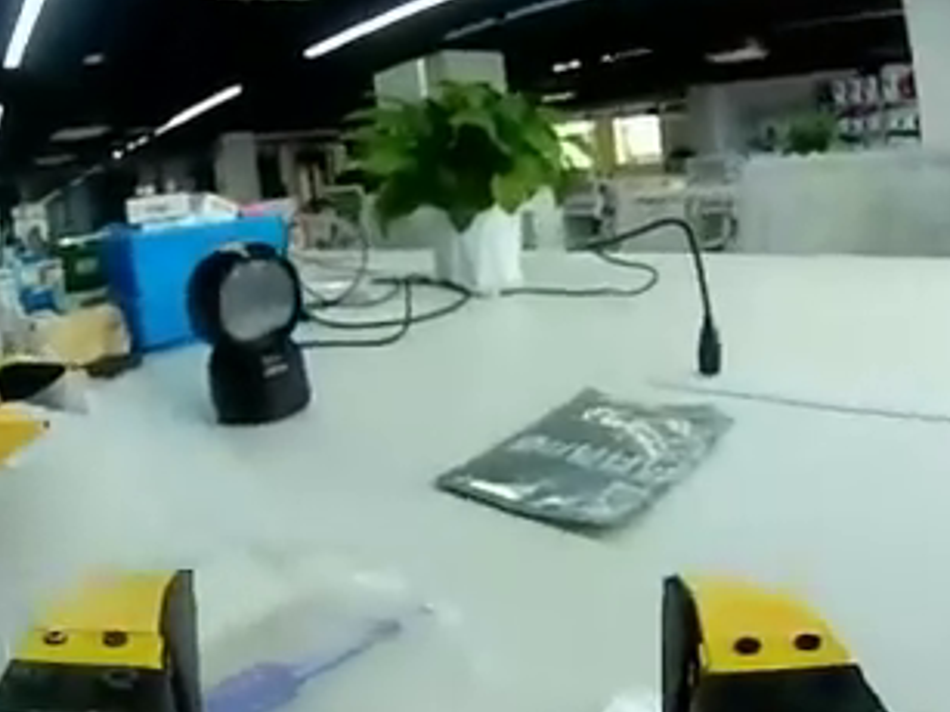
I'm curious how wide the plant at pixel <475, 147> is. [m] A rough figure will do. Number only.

0.19

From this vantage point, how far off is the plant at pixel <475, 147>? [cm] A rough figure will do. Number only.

90

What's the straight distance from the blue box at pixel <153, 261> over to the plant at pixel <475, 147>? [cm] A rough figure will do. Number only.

45

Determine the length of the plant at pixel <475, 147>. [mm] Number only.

287

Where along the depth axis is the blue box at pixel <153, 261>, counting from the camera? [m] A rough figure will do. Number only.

0.74

